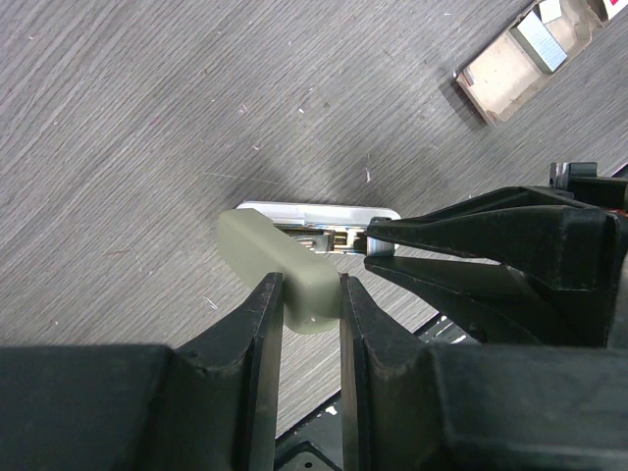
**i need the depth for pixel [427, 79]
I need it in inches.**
9.0 in

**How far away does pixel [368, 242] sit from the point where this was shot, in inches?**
8.3 in

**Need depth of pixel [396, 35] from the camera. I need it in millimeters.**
219 mm

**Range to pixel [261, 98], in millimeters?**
222 mm

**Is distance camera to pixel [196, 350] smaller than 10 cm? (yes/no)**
yes

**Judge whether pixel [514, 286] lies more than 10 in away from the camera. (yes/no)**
no

